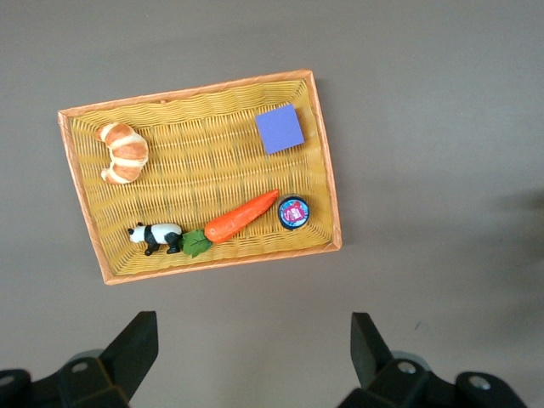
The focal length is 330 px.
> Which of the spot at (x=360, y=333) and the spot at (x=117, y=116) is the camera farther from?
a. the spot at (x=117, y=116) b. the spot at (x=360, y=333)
a. the spot at (x=117, y=116)
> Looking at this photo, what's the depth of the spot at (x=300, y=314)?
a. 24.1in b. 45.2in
a. 24.1in
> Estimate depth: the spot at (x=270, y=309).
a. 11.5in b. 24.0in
b. 24.0in
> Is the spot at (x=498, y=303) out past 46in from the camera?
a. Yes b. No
b. No
